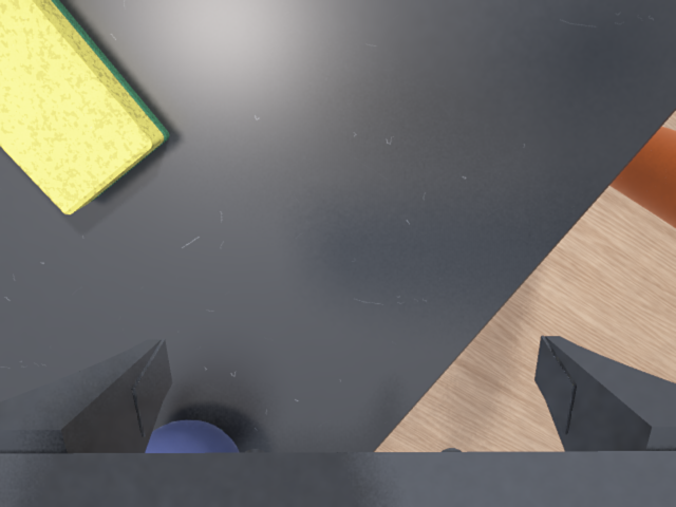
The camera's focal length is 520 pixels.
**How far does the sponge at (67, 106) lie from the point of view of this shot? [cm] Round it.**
22 cm.

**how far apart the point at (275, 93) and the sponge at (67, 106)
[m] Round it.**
0.09 m.

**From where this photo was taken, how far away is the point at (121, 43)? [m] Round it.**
0.23 m.

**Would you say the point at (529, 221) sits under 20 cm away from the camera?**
No.

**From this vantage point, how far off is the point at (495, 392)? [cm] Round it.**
119 cm.

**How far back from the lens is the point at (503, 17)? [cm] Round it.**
22 cm.

